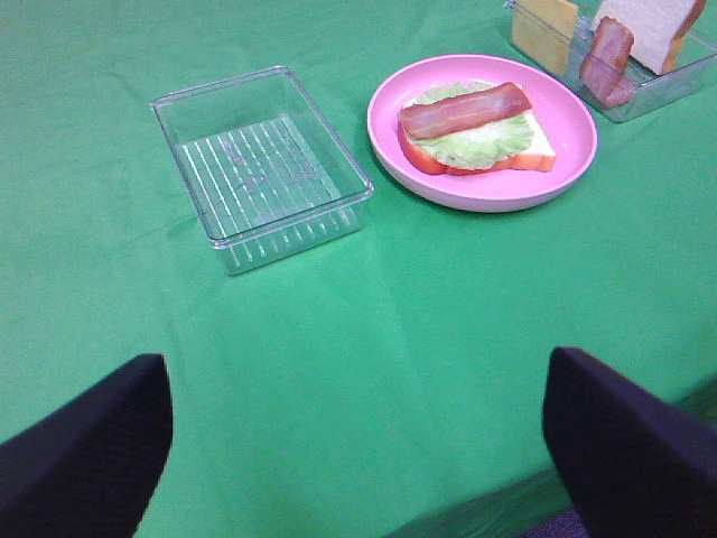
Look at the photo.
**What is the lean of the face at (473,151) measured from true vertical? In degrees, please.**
Approximately 86 degrees

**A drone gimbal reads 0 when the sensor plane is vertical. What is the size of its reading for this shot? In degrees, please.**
Approximately 54 degrees

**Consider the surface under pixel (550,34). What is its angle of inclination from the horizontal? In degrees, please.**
Approximately 83 degrees

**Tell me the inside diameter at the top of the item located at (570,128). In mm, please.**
Approximately 198 millimeters

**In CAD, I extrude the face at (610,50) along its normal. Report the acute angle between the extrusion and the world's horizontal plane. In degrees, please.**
Approximately 11 degrees

